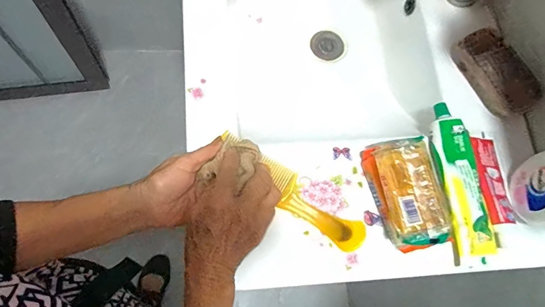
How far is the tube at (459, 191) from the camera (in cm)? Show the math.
Edge pixels: (442, 101), (482, 261)
True size ≈ 20.5 cm
Apparent size = √((482 − 442)² + (261 − 101)²) = 165 px
Focal length ≈ 370 px
Distance from the camera = focal length × true size ÷ apparent size = 370 × 20.5 ÷ 165 = 46.0 cm
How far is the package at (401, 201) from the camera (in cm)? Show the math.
Edge pixels: (390, 141), (428, 247)
True size ≈ 13.2 cm
Apparent size = √((428 − 390)² + (247 − 141)²) = 113 px
Distance from the camera = focal length × true size ÷ apparent size = 370 × 13.2 ÷ 113 = 43.2 cm
